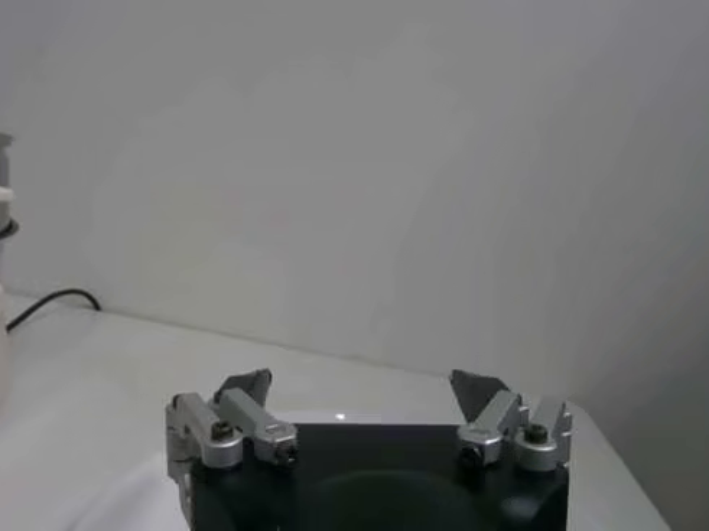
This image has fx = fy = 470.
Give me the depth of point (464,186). Approximately 53.3 cm
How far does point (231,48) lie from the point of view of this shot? Approximately 54.1 cm
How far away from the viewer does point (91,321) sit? Approximately 57.8 cm
